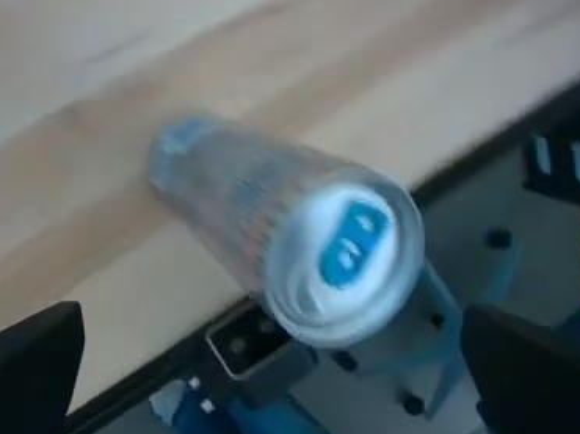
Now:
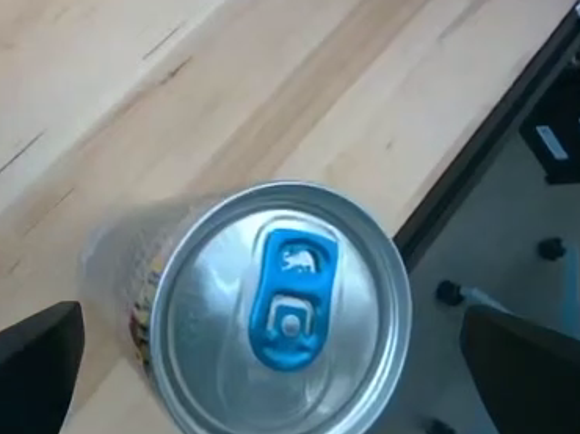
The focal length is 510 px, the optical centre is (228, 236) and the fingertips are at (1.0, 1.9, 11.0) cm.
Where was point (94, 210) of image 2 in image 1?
[171, 108]
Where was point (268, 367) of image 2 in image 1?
[323, 281]
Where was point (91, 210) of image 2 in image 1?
[169, 107]
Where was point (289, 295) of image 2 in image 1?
[344, 245]
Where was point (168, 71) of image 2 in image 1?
[267, 8]
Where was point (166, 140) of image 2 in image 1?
[245, 67]
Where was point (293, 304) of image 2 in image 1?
[351, 249]
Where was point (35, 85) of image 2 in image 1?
out of view
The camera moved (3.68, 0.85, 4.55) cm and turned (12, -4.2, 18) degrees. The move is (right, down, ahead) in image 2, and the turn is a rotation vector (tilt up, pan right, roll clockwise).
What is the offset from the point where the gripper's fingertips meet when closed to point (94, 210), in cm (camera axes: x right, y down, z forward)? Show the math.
Match in image 1: (171, 108)
Lens distortion: small
Without the rotation = (171, 108) rotated by (-12, 4.2, -18) degrees = (190, 233)
Disparity in x = 190 - 94 = 96 px
Pixels from centre = 190 - 228 = -38 px
Depth = (focal length * move right - pixels from centre * move ahead) / disparity = (510 * 3.68 - (-38) * 4.55) / 96 = (1876.8 - (-172.9)) / 96 = 2049.7 / 96 = 21.4 cm
Right of the camera = (x - centre x) * depth / focal length = (94 - 228) * 21.4 / 510 = -5.6 cm
Down from the camera = (y - centre y) * depth / focal length = (210 - 236) * 21.4 / 510 = -1.1 cm
Offset = (right, down, depth) - fingertips = (-5.6, -1.1, 21.4) - (1.0, 1.9, 11.0) = (-6.6, -3.0, 10.4) cm
Between the fingers? no
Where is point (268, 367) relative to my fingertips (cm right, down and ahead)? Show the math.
Match in image 1: (323, 281)
Lens distortion: small
Without the rotation = (323, 281) rotated by (-12, 4.2, -18) degrees = (393, 352)
Disparity in x = 393 - 268 = 125 px
Pixels from centre = 393 - 228 = 165 px
Depth = (focal length * move right - pixels from centre * move ahead) / disparity = (510 * 3.68 - 165 * 4.55) / 125 = (1876.8 - 750.75) / 125 = 1126.05 / 125 = 9.0 cm
Right of the camera = (x - centre x) * depth / focal length = (268 - 228) * 9.0 / 510 = 0.7 cm
Down from the camera = (y - centre y) * depth / focal length = (367 - 236) * 9.0 / 510 = 2.3 cm
Offset = (right, down, depth) - fingertips = (0.7, 2.3, 9.0) - (1.0, 1.9, 11.0) = (-0.3, 0.4, -2.0) cm
Between the fingers? yes
